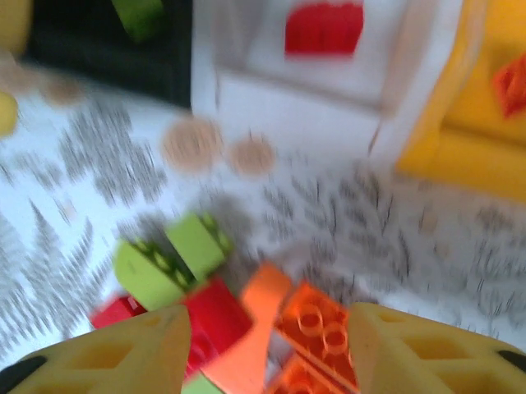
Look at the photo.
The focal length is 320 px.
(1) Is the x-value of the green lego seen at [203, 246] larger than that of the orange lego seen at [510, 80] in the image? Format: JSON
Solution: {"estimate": "no"}
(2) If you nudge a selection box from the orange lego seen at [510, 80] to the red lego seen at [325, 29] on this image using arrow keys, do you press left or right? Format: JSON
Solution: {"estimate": "left"}
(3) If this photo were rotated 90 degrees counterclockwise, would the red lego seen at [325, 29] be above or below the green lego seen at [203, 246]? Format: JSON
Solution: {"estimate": "above"}
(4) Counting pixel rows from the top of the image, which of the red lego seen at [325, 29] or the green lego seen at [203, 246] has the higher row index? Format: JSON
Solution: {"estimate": "the green lego"}
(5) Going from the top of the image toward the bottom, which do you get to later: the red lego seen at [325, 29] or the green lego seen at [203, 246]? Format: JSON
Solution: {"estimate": "the green lego"}
